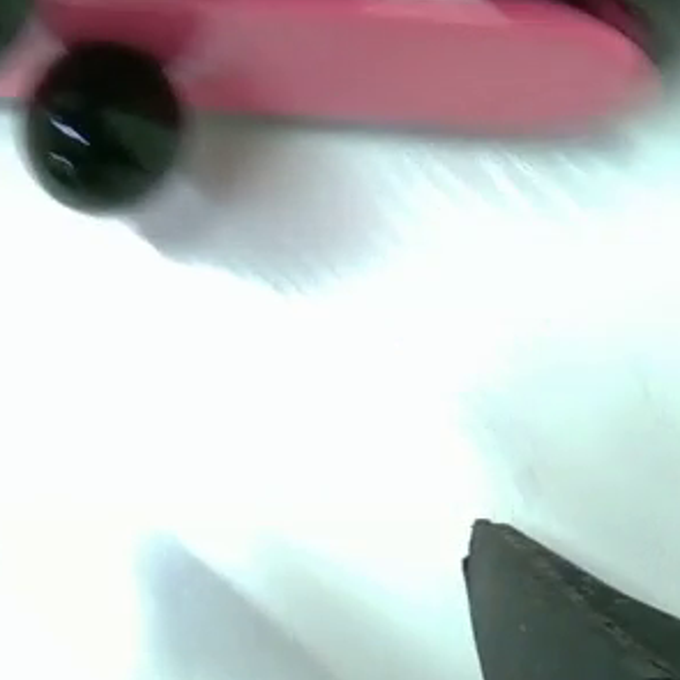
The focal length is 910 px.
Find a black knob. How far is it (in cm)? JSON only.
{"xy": [104, 118], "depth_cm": 15.3}
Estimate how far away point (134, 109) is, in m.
0.156
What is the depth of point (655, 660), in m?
0.087
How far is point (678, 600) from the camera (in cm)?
17.2
